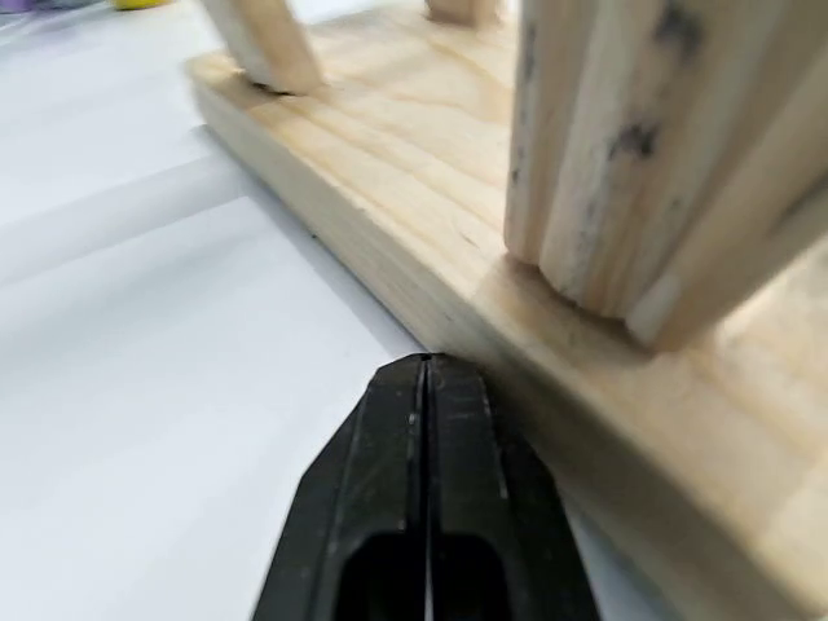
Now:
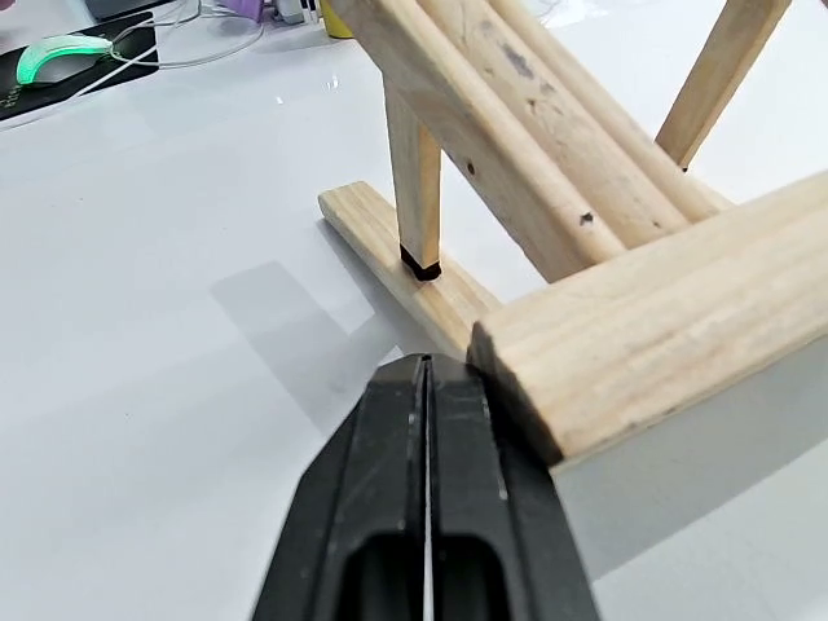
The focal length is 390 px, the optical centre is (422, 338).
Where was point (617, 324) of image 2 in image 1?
moved
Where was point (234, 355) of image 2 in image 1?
out of view
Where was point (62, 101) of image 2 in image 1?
out of view
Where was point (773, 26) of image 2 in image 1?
out of view
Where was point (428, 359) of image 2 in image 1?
on the gripper
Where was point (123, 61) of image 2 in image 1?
out of view
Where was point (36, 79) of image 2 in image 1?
out of view
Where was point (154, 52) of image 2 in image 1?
out of view
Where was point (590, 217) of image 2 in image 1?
moved
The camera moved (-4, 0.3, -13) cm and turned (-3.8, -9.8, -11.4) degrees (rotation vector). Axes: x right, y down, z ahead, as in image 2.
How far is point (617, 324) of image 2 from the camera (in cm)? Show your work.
Same point in image 1: it moved, so can't triangulate
Estimated depth ~ 7.0 cm
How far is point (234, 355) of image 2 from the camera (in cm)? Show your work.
Same point in image 1: out of view, so can't triangulate
Estimated depth ~ 21.6 cm
